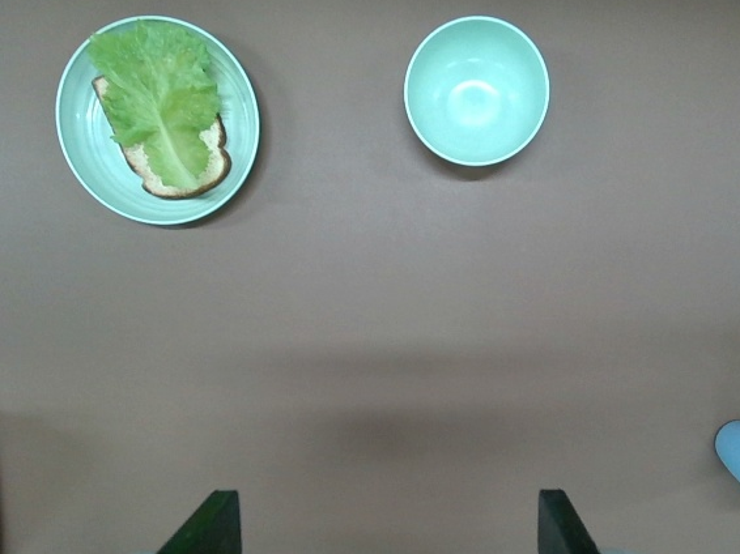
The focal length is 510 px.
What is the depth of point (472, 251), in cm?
54.4
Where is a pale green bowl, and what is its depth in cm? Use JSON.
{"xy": [477, 79], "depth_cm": 51.4}
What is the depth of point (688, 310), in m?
0.55
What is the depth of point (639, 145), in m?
0.53
